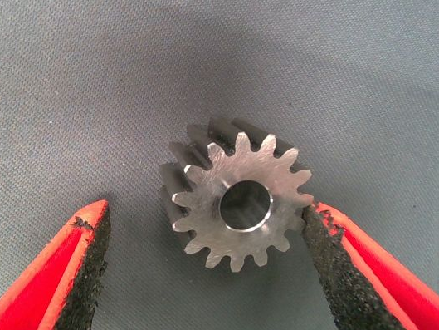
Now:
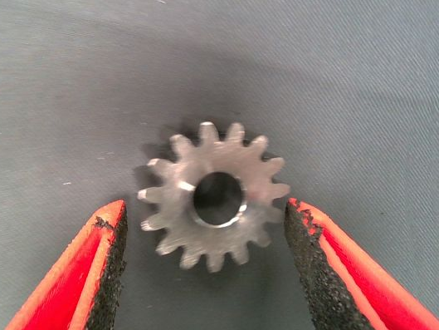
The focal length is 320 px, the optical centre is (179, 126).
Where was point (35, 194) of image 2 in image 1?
[93, 187]
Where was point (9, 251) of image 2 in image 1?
hidden
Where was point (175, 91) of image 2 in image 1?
[237, 91]
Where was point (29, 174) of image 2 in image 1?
[88, 167]
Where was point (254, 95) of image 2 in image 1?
[313, 98]
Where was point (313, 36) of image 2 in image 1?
[379, 42]
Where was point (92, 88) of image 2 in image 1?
[156, 84]
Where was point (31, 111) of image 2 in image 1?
[93, 105]
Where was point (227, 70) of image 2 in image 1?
[291, 72]
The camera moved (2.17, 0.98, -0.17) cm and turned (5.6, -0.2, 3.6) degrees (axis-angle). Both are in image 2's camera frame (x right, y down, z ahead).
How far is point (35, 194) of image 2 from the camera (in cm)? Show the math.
In image 1: (93, 187)
Lens distortion: small
With the camera's turn undone = (93, 187) rotated by (-5.6, 0.2, -3.6) degrees = (97, 225)
Disparity in x = 97 - 35 = 62 px
Pixels from centre = 97 - 179 = -82 px
Depth = (focal length * move right - pixels from centre * move ahead) / disparity = (320 * 2.17 - (-82) * (-0.17)) / 62 = (694.4 - 13.94) / 62 = 680.46 / 62 = 11.0 cm
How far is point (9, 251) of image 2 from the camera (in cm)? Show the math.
In image 1: hidden, so can't triangulate
Depth: about 10.8 cm
